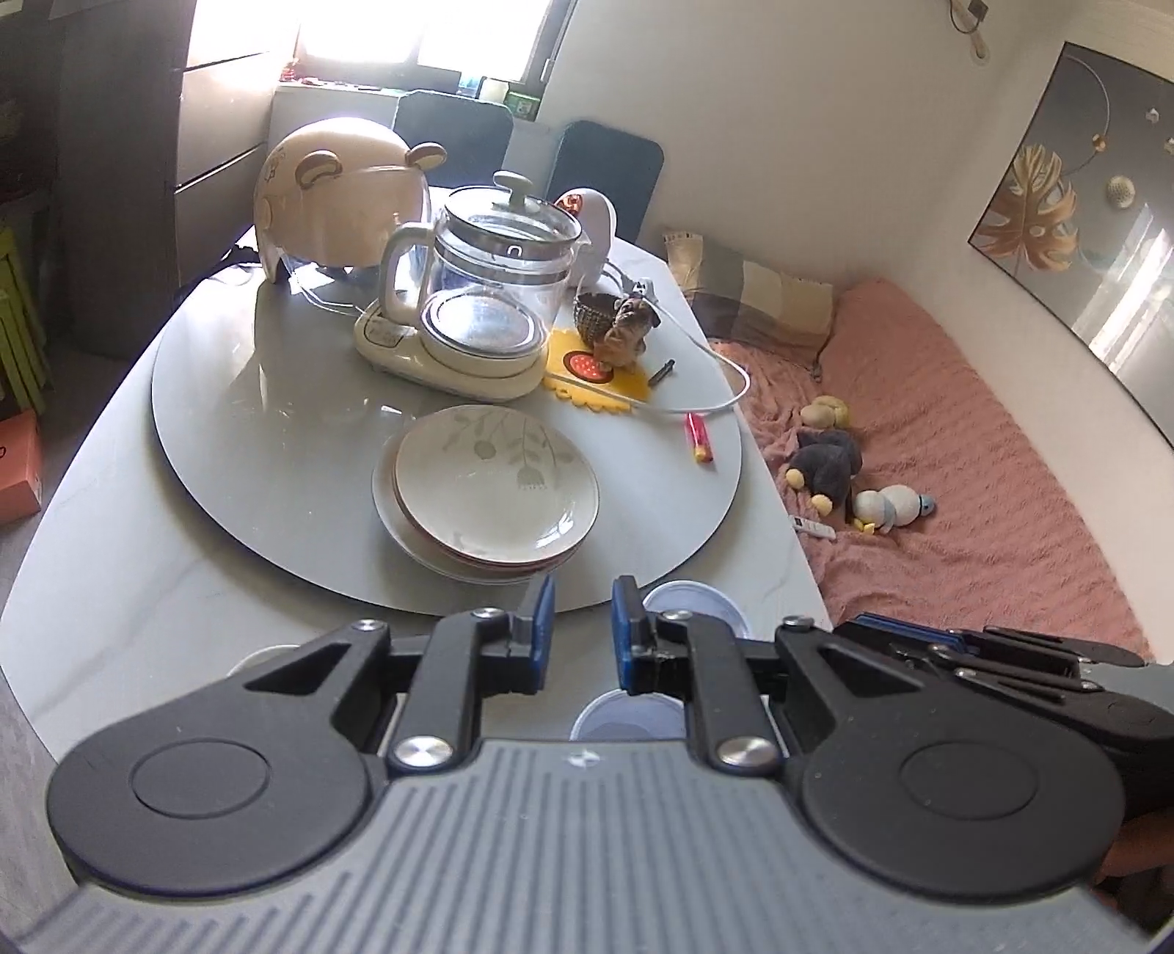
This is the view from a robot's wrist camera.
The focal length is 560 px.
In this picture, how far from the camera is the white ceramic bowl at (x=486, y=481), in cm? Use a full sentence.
Relative to the camera, the white ceramic bowl at (x=486, y=481) sits at a depth of 52.7 centimeters.
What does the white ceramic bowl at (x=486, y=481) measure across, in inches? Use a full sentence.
In reality, the white ceramic bowl at (x=486, y=481) is 7.3 inches wide.
